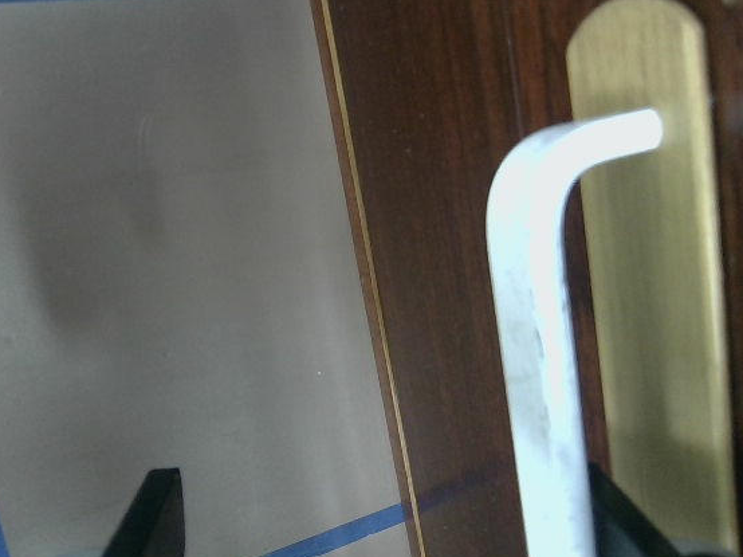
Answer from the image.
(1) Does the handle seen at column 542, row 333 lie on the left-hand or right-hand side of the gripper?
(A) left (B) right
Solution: B
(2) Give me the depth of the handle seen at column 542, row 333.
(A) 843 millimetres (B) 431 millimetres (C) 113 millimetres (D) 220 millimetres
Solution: C
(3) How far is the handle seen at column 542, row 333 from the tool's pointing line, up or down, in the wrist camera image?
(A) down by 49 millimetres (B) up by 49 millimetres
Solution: B
